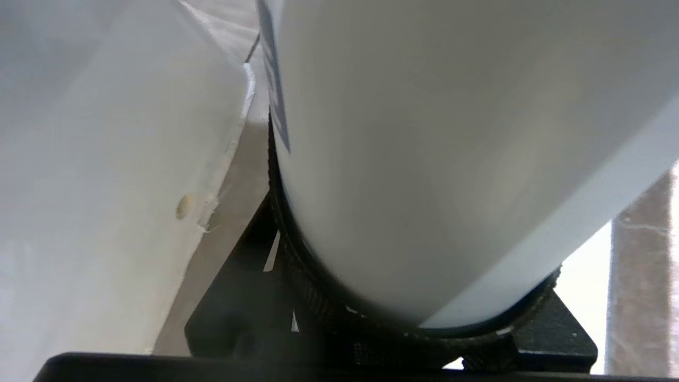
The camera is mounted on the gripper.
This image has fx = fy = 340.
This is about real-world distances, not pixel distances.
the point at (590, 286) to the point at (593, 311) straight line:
0.016 meters
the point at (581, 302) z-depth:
0.226 meters
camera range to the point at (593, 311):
0.225 meters
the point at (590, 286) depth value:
0.230 meters
